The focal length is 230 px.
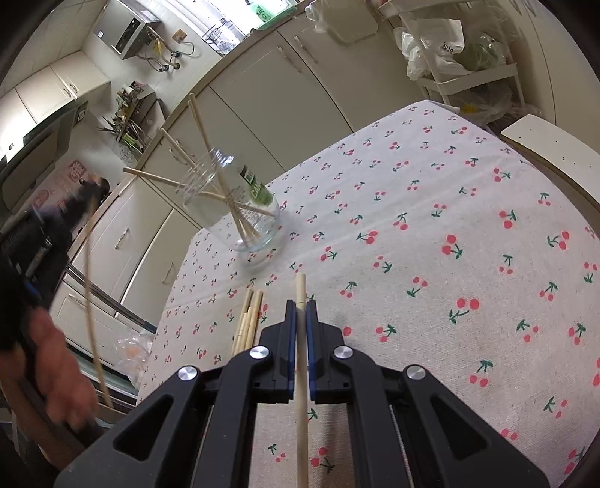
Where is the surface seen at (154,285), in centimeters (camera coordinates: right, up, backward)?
(-80.6, -18.7, -106.8)

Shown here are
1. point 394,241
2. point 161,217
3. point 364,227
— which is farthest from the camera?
point 161,217

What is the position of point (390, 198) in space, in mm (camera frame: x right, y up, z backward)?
(77, 47, -187)

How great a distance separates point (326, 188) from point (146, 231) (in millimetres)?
1253

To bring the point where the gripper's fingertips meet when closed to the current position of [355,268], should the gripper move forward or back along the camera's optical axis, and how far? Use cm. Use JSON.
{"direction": "forward", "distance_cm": 3.7}

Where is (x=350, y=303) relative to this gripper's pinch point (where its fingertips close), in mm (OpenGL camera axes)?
(32, 1, -22)

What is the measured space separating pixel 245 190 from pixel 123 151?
2.000m

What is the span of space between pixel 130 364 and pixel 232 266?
2.287ft

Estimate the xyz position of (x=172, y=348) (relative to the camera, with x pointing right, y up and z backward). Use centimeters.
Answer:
(-17.5, -13.0, -25.5)

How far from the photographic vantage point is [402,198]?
0.583 feet

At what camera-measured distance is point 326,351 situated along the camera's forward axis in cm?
8.3

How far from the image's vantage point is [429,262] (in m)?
0.130

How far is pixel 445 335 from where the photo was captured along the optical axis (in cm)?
9.8

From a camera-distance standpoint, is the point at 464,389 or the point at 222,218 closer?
the point at 464,389

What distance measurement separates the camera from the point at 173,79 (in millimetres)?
1083

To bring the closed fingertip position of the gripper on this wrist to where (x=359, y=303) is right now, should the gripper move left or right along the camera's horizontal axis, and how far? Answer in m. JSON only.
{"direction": "right", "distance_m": 0.037}

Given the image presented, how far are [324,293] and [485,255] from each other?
0.116 m

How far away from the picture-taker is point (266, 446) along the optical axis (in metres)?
0.112

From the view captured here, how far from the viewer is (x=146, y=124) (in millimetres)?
1246

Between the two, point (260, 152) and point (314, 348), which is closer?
point (314, 348)

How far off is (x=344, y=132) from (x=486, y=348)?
96.9 centimetres

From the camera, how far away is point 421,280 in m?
0.127

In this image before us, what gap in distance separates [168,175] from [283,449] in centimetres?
139.6

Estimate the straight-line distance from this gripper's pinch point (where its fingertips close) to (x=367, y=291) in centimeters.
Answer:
4.8

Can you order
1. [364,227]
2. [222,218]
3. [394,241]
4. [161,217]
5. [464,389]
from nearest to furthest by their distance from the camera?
[464,389] → [394,241] → [364,227] → [222,218] → [161,217]

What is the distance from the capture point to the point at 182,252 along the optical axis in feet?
4.245

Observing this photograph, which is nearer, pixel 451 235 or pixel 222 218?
pixel 451 235
